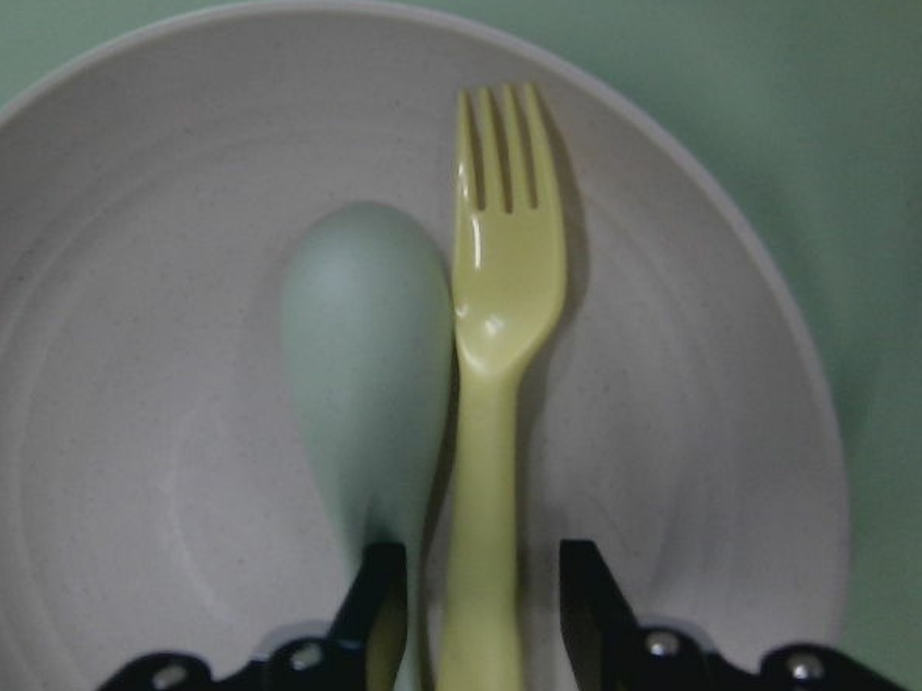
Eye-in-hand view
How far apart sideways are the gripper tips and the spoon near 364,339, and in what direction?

1.0 inches to the left

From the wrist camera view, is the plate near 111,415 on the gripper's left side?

Yes

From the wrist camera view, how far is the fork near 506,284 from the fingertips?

2.7 inches

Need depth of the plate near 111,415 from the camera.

6.4 inches

